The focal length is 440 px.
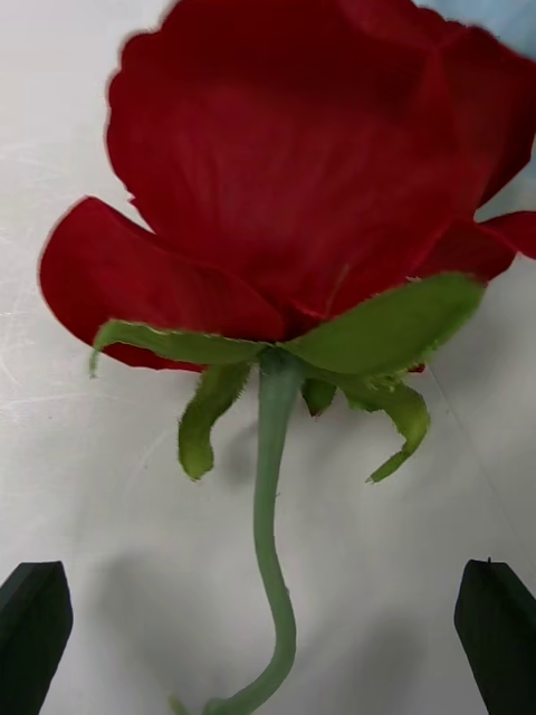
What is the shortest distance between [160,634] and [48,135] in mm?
151

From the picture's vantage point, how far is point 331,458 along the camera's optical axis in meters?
0.128

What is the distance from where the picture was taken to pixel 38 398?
125 millimetres

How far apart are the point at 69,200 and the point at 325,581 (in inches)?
5.33

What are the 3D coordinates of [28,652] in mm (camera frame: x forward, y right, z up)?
(85, -46, -58)

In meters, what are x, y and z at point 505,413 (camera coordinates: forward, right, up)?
(0.132, 0.073, -0.017)

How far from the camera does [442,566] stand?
0.126 m

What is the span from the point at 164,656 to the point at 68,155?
0.149 meters

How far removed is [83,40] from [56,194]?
52mm

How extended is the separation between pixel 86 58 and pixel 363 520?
0.166m

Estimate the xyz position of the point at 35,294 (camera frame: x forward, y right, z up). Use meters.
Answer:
(0.128, -0.068, 0.019)

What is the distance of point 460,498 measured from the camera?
12.9cm

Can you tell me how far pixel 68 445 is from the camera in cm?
12.5

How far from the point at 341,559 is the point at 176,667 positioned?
0.178ft

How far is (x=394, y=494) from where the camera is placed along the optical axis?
0.128 metres

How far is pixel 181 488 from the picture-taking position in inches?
4.92

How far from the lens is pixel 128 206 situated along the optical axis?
0.133 meters

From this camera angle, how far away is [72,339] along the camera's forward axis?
0.419 ft
